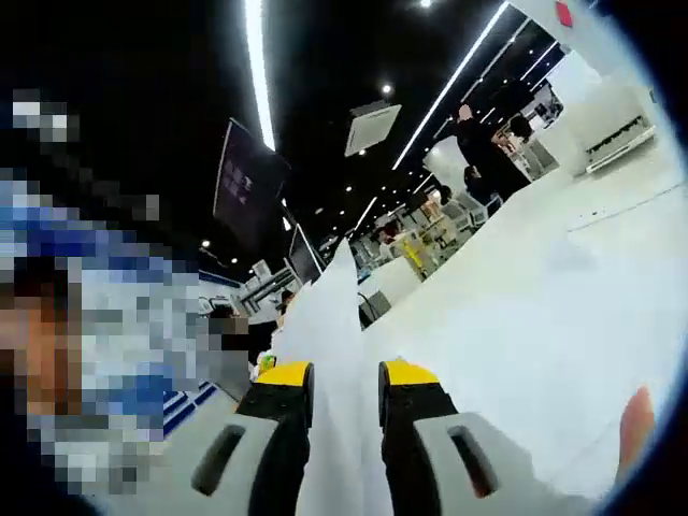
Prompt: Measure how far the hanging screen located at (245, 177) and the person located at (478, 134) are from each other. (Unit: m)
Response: I get 1.932 m.

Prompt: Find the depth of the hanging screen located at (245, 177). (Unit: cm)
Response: Looks like 77.8 cm.

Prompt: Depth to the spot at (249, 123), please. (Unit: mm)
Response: Looks like 2049 mm.

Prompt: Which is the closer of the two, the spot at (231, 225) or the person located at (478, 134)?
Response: The spot at (231, 225), I think.

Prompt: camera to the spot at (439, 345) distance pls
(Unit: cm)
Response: Close to 26.9 cm.

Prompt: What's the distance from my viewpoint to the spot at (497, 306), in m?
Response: 0.241 m or so.

